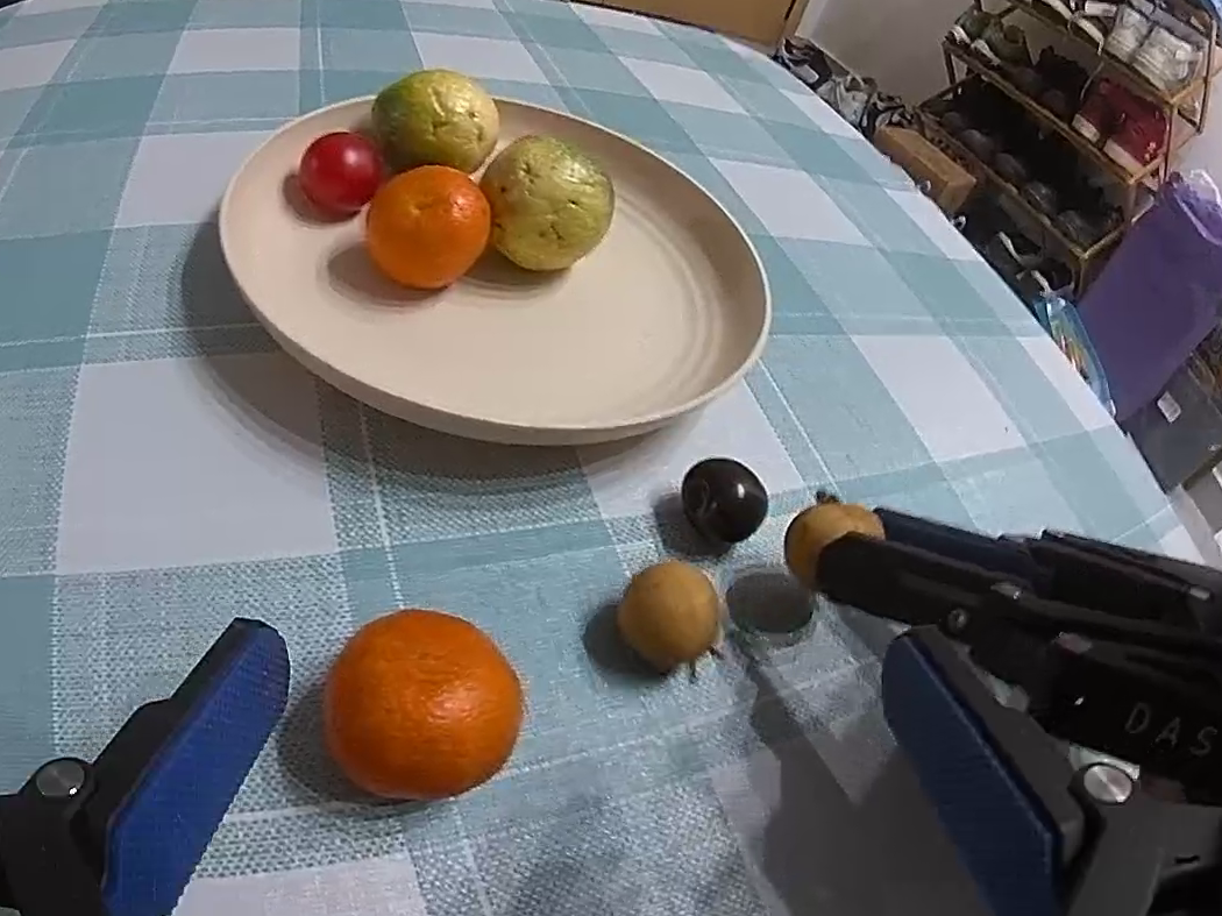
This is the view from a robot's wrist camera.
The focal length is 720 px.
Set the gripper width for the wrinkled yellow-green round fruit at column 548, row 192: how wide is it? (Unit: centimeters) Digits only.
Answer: 5
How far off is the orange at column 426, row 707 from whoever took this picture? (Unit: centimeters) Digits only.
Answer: 13
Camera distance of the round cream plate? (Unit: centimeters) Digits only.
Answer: 28
